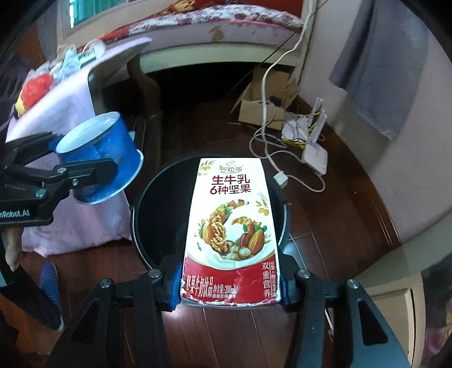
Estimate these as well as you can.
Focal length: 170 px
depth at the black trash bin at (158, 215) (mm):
318
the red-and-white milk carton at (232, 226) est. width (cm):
5.1
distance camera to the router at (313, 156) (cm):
60.7
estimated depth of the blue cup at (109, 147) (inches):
4.2
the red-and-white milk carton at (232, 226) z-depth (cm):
10.0
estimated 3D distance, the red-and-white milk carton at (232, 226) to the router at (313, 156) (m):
0.631
